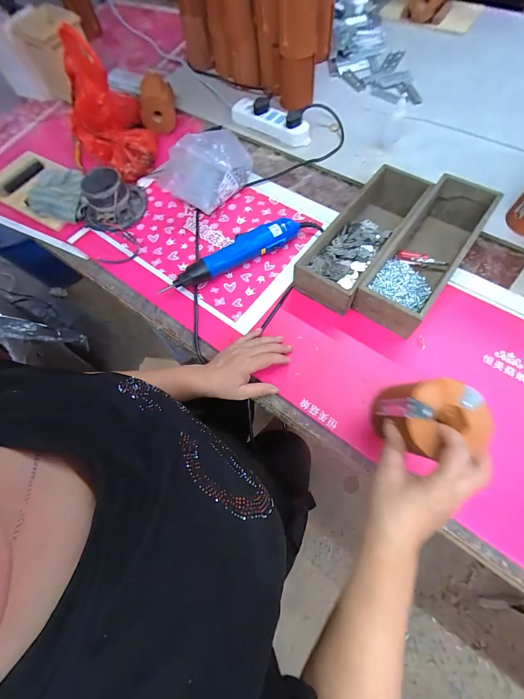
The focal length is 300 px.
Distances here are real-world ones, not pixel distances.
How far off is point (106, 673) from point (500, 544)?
0.441 m

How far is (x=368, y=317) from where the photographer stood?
1.593ft

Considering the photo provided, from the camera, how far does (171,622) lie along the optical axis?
0.142 meters

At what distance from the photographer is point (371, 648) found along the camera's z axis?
0.756ft

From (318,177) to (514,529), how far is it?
2.239ft

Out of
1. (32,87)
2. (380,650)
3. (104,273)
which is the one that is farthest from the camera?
(32,87)

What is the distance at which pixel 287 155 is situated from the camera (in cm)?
67.2

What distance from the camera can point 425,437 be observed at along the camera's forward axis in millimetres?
272

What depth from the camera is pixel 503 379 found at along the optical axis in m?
0.431

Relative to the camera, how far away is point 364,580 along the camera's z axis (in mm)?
251

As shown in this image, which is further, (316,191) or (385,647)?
(316,191)

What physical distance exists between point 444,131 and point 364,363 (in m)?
0.602

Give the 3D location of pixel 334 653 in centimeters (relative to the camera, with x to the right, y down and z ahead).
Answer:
(5.8, 24.2, 23.6)

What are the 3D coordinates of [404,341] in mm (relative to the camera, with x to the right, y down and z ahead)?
(226, -12, 471)

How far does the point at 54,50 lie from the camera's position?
27.07 inches

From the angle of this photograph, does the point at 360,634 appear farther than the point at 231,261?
No

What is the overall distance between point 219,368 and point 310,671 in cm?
31.6

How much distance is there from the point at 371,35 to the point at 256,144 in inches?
21.70

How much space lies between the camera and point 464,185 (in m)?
0.511

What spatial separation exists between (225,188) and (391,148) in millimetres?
394

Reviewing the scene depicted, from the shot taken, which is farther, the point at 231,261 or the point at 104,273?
the point at 104,273

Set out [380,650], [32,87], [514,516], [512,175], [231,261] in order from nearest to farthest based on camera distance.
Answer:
1. [380,650]
2. [514,516]
3. [231,261]
4. [512,175]
5. [32,87]

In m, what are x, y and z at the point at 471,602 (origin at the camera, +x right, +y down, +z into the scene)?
(0.613, 0.741, 0.869)
